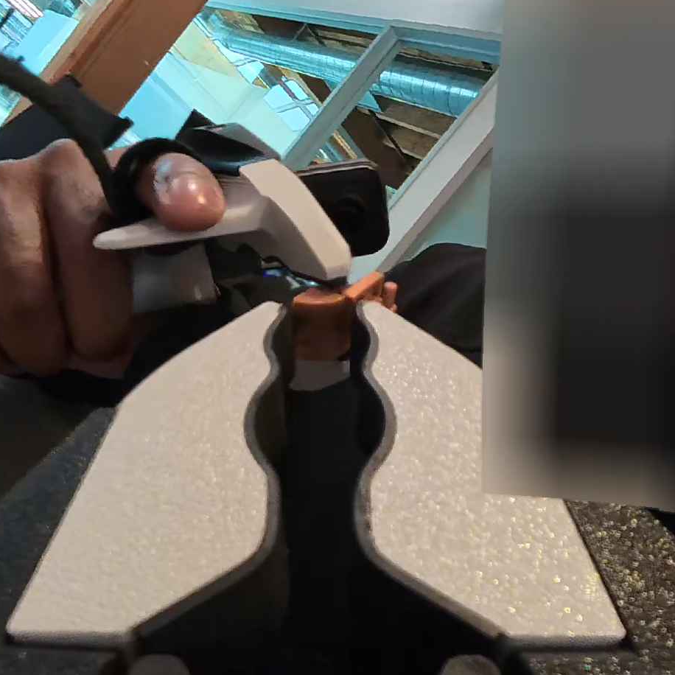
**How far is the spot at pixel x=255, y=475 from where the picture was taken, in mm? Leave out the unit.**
81

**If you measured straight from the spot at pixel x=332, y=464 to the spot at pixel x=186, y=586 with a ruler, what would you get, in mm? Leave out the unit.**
312

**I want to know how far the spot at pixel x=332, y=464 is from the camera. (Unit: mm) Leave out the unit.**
373

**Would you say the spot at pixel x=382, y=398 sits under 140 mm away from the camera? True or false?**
True

